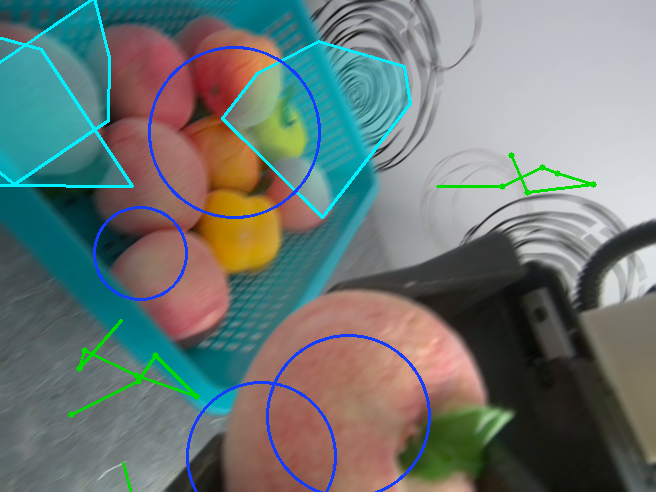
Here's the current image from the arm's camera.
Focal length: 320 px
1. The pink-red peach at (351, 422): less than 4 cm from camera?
No.
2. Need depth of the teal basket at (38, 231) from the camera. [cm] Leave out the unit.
14.3
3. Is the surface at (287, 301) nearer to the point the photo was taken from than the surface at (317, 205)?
Yes.
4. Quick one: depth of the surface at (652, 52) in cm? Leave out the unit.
44.2
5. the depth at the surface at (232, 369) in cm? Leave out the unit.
21.1
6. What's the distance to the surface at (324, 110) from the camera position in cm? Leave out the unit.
41.6
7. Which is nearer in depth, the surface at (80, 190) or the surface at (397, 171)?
surface at (80, 190)
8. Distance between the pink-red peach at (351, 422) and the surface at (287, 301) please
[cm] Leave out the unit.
19.5
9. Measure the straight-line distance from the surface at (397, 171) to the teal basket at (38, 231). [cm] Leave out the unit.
60.0
